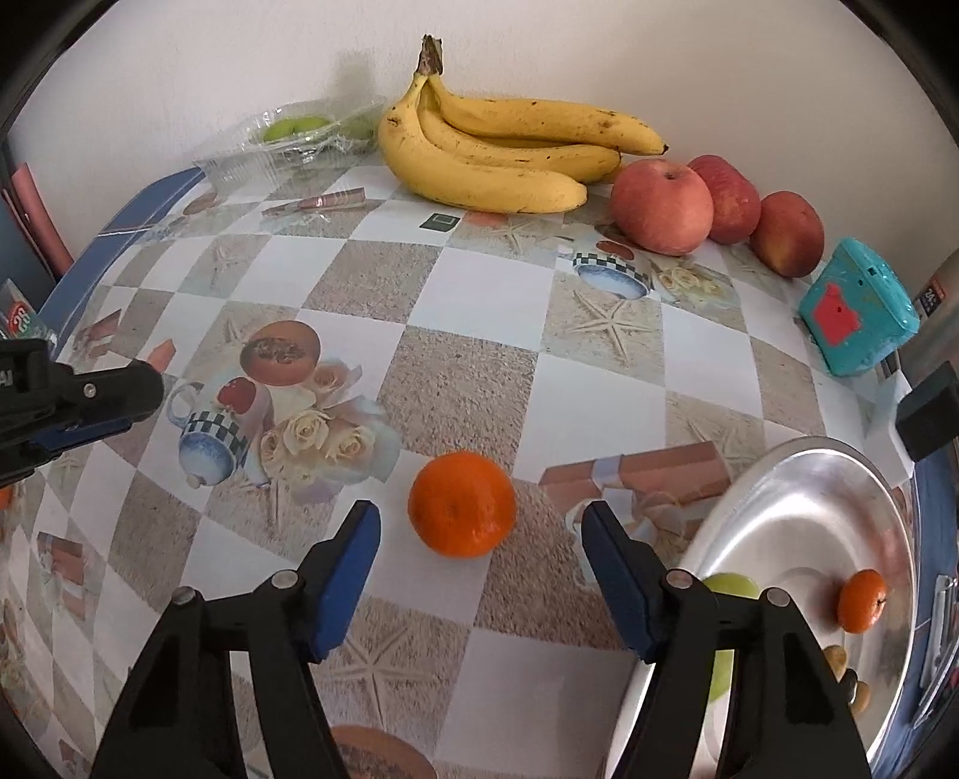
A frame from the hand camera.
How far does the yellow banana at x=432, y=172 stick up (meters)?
0.052 meters

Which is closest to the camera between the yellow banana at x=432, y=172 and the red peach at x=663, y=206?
the red peach

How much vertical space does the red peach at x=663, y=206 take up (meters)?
0.053 meters

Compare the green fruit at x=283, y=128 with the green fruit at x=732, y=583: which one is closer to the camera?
the green fruit at x=732, y=583

